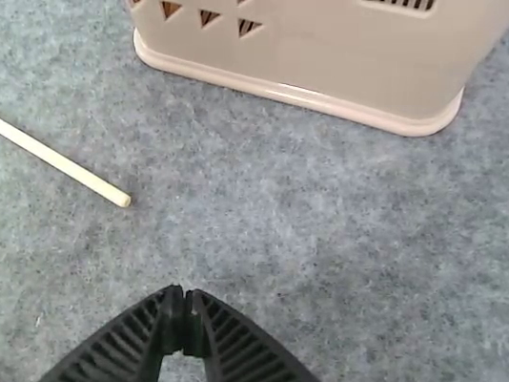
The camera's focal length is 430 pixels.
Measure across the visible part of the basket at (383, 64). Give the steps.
Physical size ≈ 12.6 cm
Edge pixels: (156, 68), (473, 68)
Apparent size = 473 - 156 = 317 px
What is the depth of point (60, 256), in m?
0.172
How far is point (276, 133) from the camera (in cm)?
18.2
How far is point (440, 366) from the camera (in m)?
0.146
